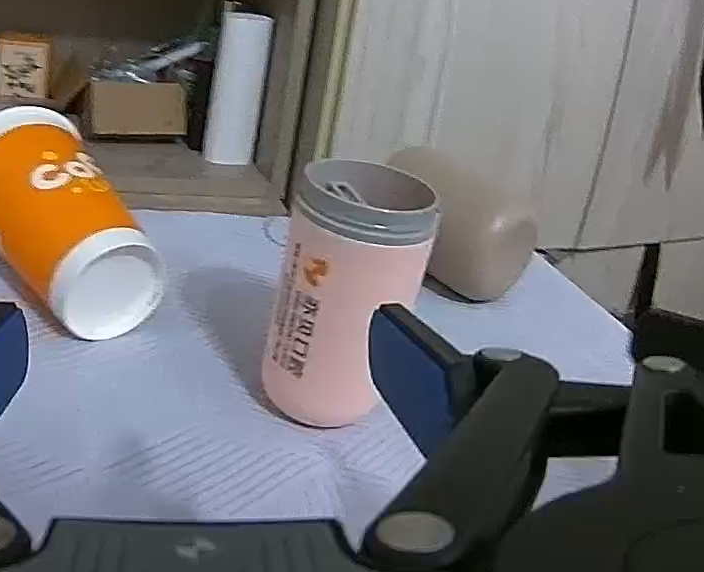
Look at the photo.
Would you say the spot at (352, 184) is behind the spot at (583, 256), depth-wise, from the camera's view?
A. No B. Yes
A.
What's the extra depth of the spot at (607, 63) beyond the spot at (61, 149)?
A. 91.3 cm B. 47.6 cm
B.
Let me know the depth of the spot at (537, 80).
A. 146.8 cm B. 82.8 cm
B.
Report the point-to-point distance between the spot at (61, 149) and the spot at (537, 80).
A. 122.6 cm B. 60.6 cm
B.
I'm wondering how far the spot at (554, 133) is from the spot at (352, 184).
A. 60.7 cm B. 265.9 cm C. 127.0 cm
A.
